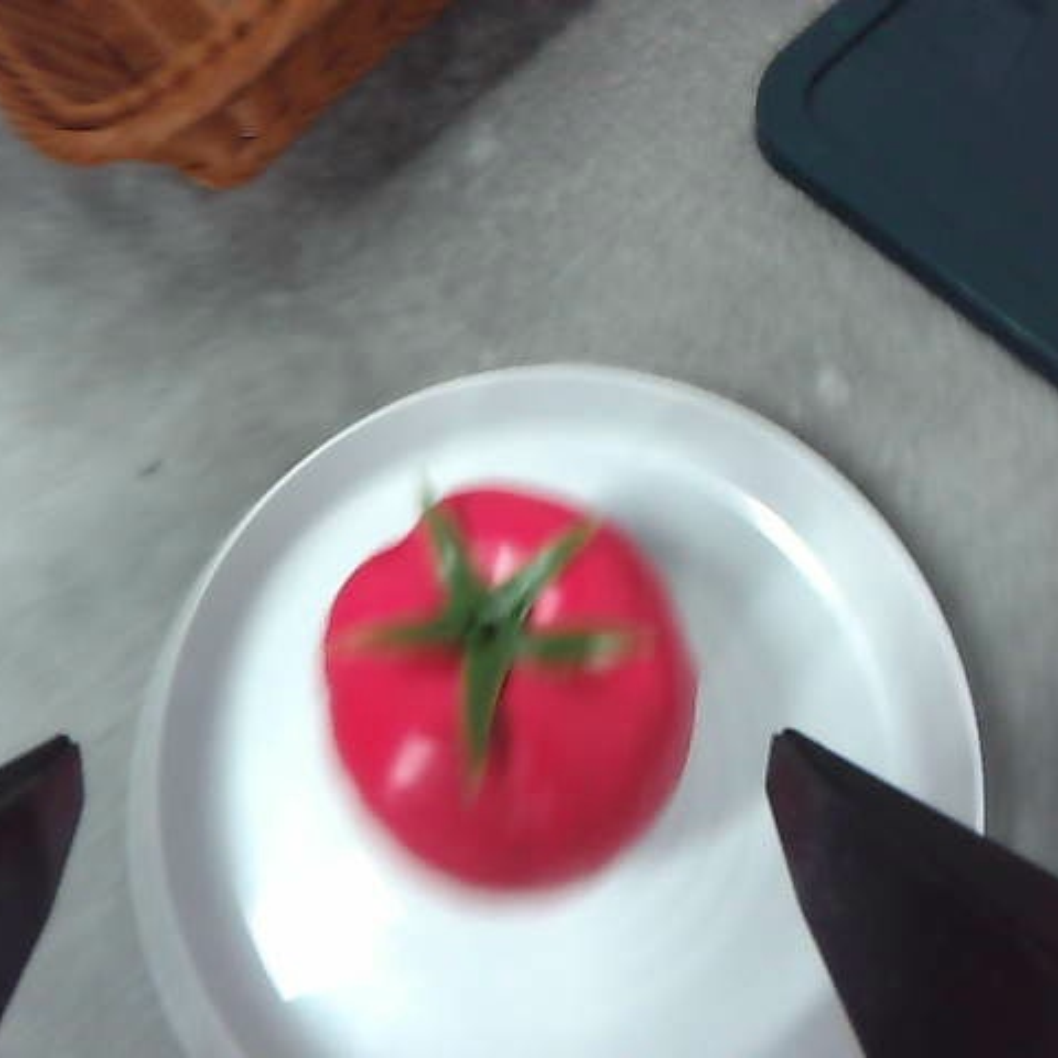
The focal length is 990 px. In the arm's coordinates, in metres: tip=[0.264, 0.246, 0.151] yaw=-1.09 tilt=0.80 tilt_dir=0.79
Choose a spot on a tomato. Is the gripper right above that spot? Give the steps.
Tomato: at (508, 686)
Where the gripper would land: (528, 815)
Offset right in the picture: about -0.002 m
Offset up in the picture: about 0.022 m
Picture right, in the arm's axes = (cos(yaw), sin(yaw)) = (cos(-1.09), sin(-1.09)) = (0.462, -0.887)
Picture up, in the arm's axes = (-sin(yaw), cos(yaw)) = (0.887, 0.462)
Move = offset right * picture right + offset up * picture up = -0.002 * (0.462, -0.887) + 0.022 * (0.887, 0.462) = (0.019, 0.012) m
New position = tip + move = (0.264, 0.246) + (0.019, 0.012) = (0.283, 0.258) m
Distance to move = sqrt(0.019^2 + 0.012^2) = 0.022 m
Lined up (within 0.02 m)? 0.022 >= 0.02, so no
